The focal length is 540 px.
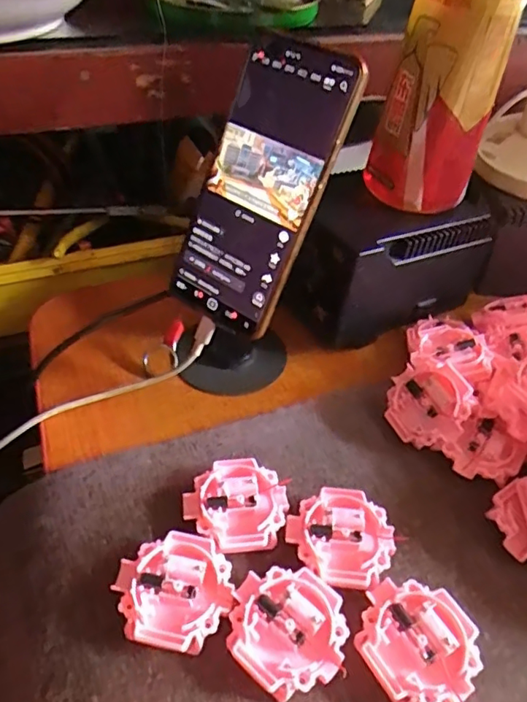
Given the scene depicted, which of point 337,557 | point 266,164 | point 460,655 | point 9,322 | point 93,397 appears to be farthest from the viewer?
point 9,322

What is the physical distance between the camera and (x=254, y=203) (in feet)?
1.050

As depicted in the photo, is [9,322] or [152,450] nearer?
[152,450]

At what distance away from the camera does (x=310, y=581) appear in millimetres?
265

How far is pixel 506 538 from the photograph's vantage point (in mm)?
293

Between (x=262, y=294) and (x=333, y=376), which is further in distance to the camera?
(x=333, y=376)

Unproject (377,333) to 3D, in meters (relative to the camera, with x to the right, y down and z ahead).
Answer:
(0.088, -0.014, 0.418)

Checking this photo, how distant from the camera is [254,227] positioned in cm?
32.4

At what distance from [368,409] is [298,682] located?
0.579 ft

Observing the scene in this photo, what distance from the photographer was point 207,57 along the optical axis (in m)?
0.372

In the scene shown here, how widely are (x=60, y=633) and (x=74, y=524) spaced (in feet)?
0.169

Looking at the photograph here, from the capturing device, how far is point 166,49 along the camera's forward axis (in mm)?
363

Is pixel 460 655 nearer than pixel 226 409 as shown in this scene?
Yes

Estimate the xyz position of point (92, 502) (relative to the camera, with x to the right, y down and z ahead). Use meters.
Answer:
(-0.094, 0.083, 0.297)

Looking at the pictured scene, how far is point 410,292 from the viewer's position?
400 millimetres

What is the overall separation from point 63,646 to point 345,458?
181 millimetres

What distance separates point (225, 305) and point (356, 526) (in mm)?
151

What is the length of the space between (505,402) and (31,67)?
0.369 m

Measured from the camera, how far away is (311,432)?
1.140 ft

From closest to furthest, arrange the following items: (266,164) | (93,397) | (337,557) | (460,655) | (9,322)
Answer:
(460,655) → (337,557) → (266,164) → (93,397) → (9,322)

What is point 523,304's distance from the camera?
1.337ft

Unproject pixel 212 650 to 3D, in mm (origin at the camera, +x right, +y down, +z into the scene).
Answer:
(-23, 137, 249)

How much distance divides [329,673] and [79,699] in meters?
0.110
